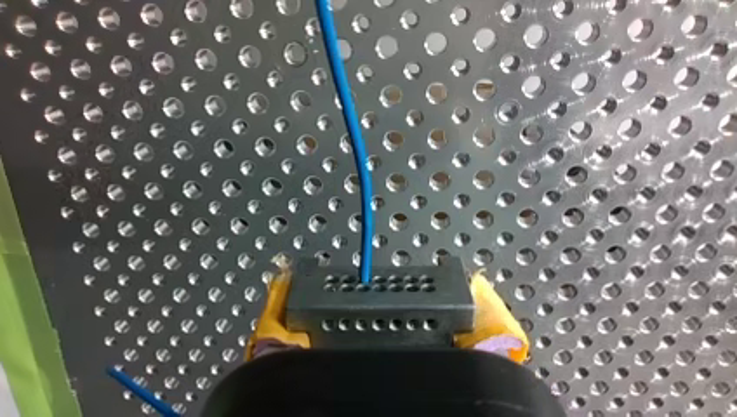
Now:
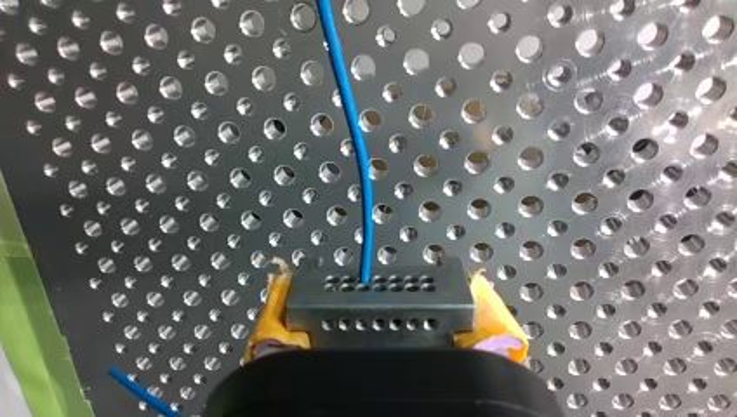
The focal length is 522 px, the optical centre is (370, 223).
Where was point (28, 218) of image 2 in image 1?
[29, 218]
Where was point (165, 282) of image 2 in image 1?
[157, 280]
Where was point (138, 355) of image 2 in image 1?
[126, 347]
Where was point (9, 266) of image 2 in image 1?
[6, 262]
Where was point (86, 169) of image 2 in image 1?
[88, 176]
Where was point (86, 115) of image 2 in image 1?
[91, 127]
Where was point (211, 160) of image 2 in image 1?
[206, 171]
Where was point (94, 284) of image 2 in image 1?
[88, 280]
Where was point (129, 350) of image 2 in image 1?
[118, 342]
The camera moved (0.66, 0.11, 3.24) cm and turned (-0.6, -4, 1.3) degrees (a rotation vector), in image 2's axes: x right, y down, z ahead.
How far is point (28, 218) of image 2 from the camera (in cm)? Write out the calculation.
Match in image 1: (29, 218)
Lens distortion: small
With the camera's turn undone = (29, 218) rotated by (0.6, 4, -1.3) degrees = (79, 220)
Parallax in x = 79 - 28 = 51 px
Pixels from centre = 79 - 370 = -291 px
Depth = (focal length * move right - pixels from centre * move ahead) / parallax = (522 * 0.66 - (-291) * 3.24) / 51 = (344.52 - (-942.84)) / 51 = 1287.36 / 51 = 25.2 cm
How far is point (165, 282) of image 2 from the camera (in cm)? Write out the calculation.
Match in image 1: (157, 280)
Lens distortion: small
With the camera's turn undone = (157, 280) rotated by (0.6, 4, -1.3) degrees = (200, 277)
Parallax in x = 200 - 165 = 35 px
Pixels from centre = 200 - 370 = -170 px
Depth = (focal length * move right - pixels from centre * move ahead) / parallax = (522 * 0.66 - (-170) * 3.24) / 35 = (344.52 - (-550.8)) / 35 = 895.32 / 35 = 25.6 cm
